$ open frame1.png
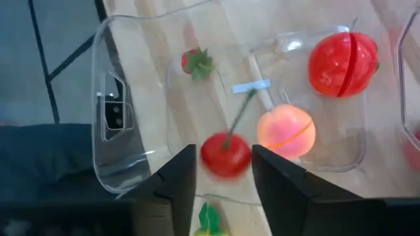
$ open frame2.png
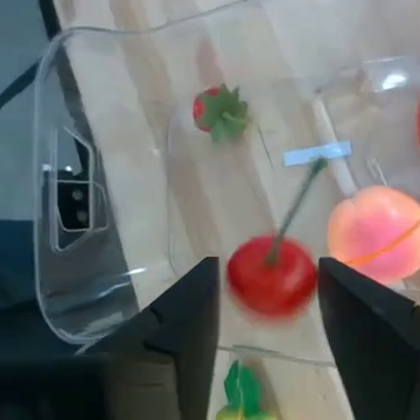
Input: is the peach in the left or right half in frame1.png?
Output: right
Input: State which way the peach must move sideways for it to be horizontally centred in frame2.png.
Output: left
